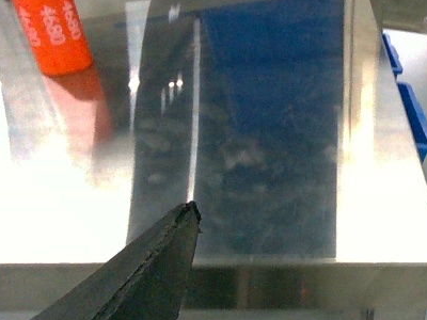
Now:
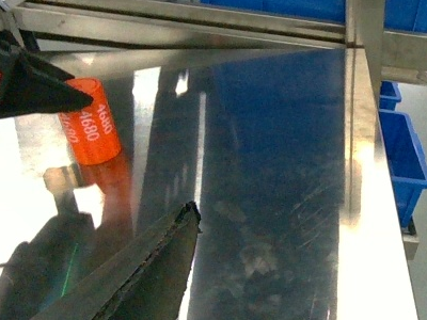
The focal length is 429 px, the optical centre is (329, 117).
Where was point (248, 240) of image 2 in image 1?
[230, 138]
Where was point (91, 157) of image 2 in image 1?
[56, 65]
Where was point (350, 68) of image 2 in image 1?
[350, 5]
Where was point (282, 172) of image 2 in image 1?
[273, 81]
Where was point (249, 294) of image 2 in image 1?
[229, 185]
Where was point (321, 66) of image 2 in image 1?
[319, 4]
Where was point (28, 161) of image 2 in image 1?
out of view
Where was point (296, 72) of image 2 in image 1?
[291, 4]
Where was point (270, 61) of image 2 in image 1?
out of view
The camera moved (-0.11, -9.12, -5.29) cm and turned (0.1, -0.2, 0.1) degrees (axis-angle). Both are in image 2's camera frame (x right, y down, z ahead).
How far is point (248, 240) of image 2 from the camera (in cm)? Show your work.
In image 1: (230, 138)
Lens distortion: small
Without the rotation = (230, 138) rotated by (-0.1, 0.2, -0.1) degrees = (232, 139)
Parallax in y = 139 - 240 = -101 px
Pixels from centre = 139 - 117 = 22 px
Depth = (focal length * move down - pixels from centre * move ahead) / parallax = (429 * (-9.12) - 22 * (-5.29)) / (-101) = (-3912.48 - (-116.38)) / (-101) = -3796.1 / (-101) = 37.6 cm
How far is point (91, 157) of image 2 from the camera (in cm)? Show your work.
In image 1: (56, 65)
Lens distortion: small
Without the rotation = (56, 65) rotated by (-0.1, 0.2, -0.1) degrees = (58, 66)
Parallax in y = 66 - 157 = -91 px
Pixels from centre = 66 - 117 = -51 px
Depth = (focal length * move down - pixels from centre * move ahead) / parallax = (429 * (-9.12) - (-51) * (-5.29)) / (-91) = (-3912.48 - 269.79) / (-91) = -4182.27 / (-91) = 46.0 cm
